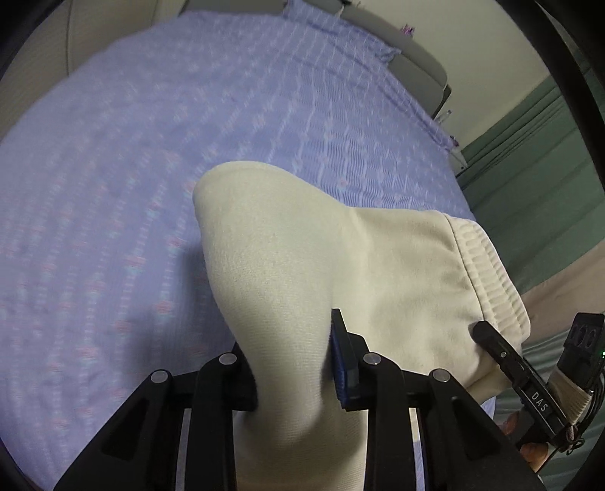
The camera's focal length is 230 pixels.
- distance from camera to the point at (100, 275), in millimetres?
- 210 mm
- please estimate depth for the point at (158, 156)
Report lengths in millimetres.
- 275 mm
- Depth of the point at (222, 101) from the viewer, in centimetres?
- 37 cm
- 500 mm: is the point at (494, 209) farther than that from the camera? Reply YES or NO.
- YES
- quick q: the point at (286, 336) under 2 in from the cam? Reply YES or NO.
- NO
